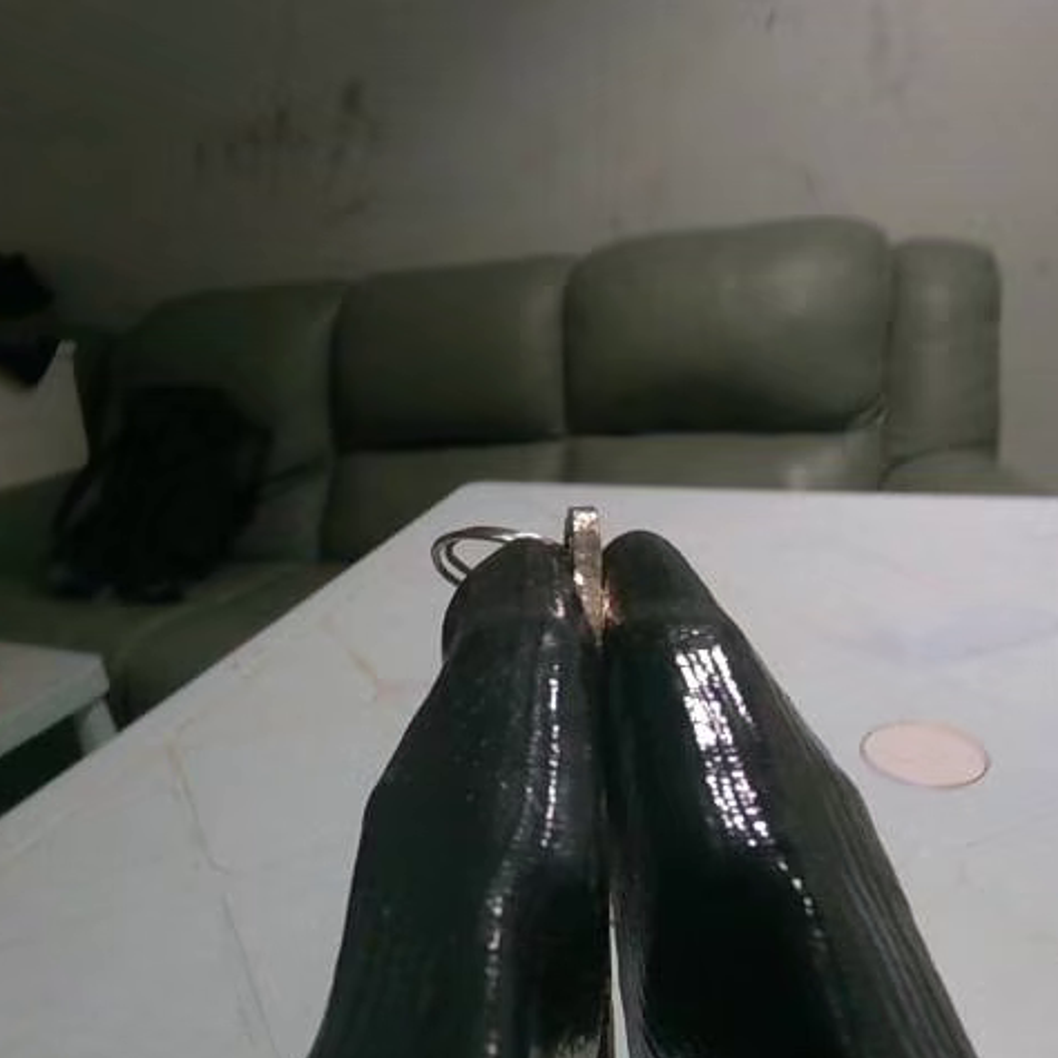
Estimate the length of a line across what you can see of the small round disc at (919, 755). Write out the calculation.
True size: about 4.9 cm
Opposite edges: (862, 755), (985, 755)
Apparent size = 985 - 862 = 123 px
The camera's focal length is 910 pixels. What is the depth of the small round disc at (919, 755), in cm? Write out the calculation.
Distance = focal length * true size / apparent size = 910 * 4.9 / 123 = 36.3 cm
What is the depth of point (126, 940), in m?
0.319
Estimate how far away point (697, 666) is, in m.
0.071
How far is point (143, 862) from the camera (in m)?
0.360
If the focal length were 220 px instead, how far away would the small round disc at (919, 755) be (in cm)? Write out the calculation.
Distance = focal length * true size / apparent size = 220 * 4.9 / 123 = 8.8 cm
